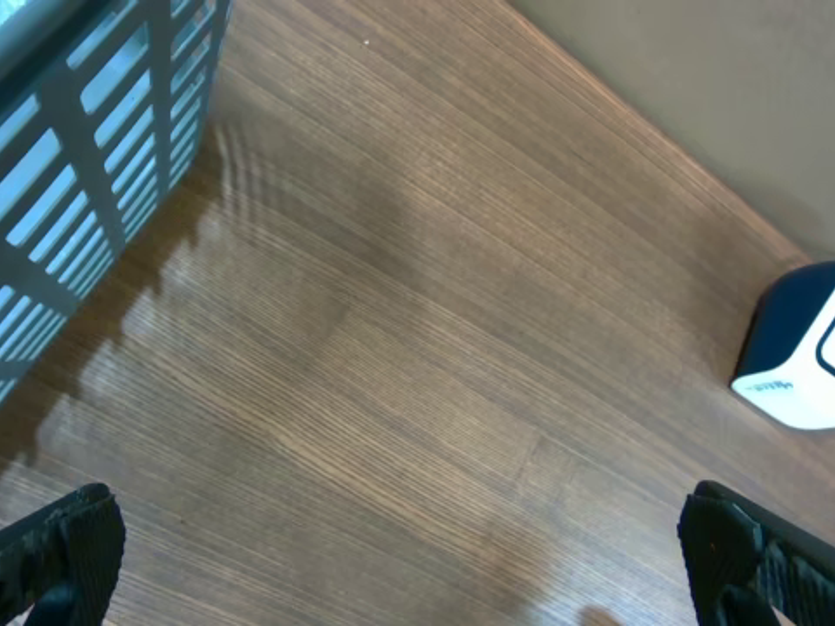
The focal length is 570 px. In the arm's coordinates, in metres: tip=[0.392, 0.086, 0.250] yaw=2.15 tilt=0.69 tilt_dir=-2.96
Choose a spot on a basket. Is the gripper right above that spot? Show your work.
Basket: at (23, 209)
Spot straight below the gripper: (267, 440)
Error right in the image ~ -0.085 m
Error up in the image ~ 0.070 m
Image right, in the arm's axes = (cos(yaw), sin(yaw)) = (cos(2.15), sin(2.15)) = (-0.547, 0.837)
Image up, in the arm's axes = (-sin(yaw), cos(yaw)) = (-0.837, -0.547)
Move = error right * image right + error up * image up = -0.085 * (-0.547, 0.837) + 0.070 * (-0.837, -0.547) = (-0.012, -0.109) m
Goal = tip + move = (0.392, 0.086) + (-0.012, -0.109) = (0.380, -0.023) m
Length of the move = sqrt((-0.012)**2 + (-0.109)**2) = 0.110 m
Lined up (within 0.02 m)? 0.110 >= 0.02, so no
